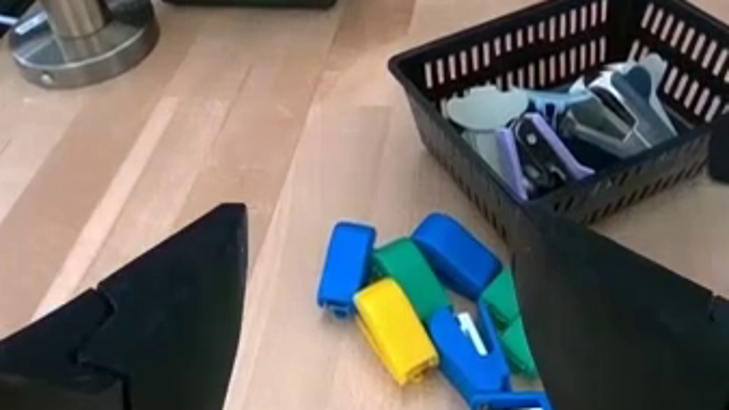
- Would moving the gripper 20 inches in its pointing direction leave it still before the black basket at pixel <620, 20>?
1) Yes
2) No
- 2) No
- Which way is the black basket at pixel <620, 20> from the gripper, left or right?
1) left
2) right
- 2) right
